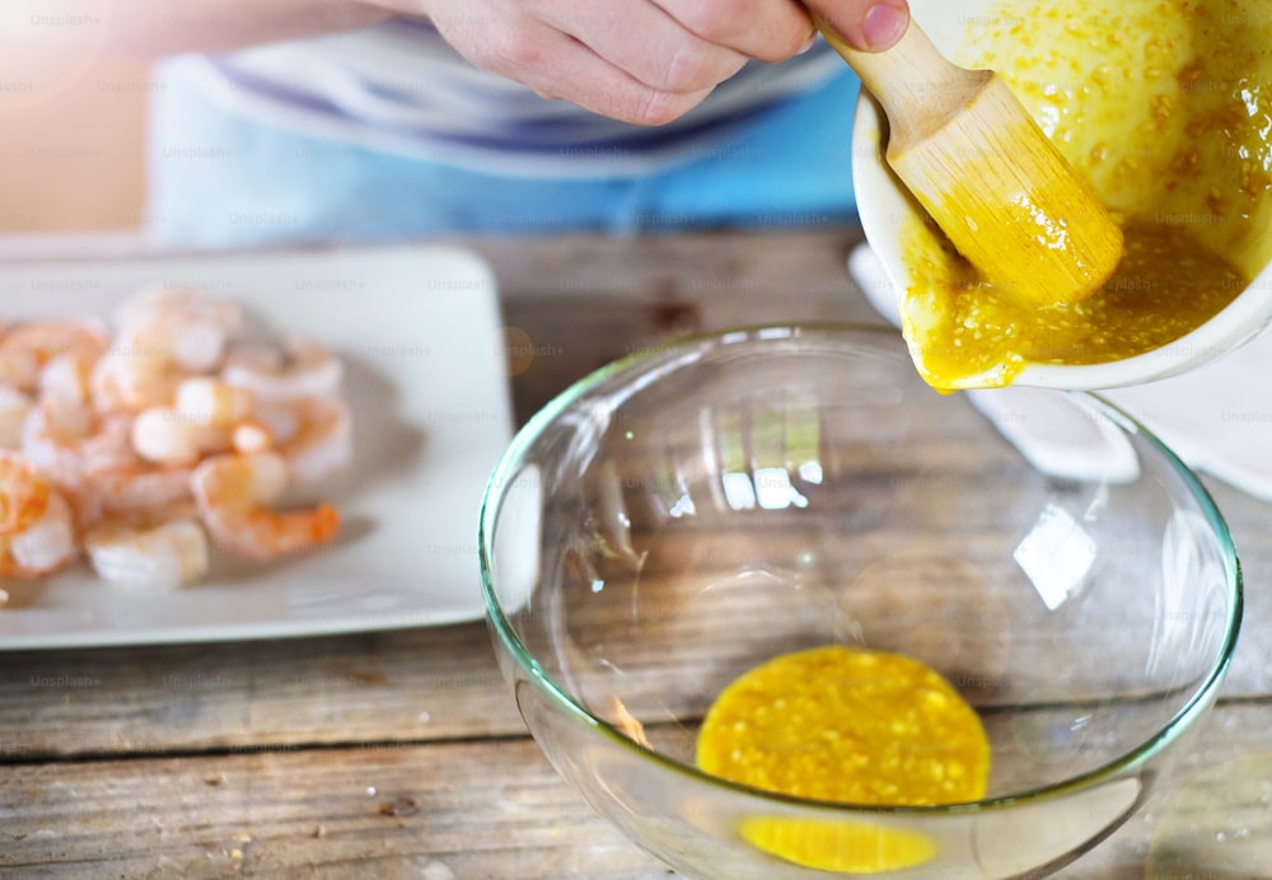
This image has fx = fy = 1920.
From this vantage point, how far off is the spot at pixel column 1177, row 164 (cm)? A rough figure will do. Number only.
59

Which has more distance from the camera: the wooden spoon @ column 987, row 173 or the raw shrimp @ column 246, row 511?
raw shrimp

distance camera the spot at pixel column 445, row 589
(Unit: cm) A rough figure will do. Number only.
65

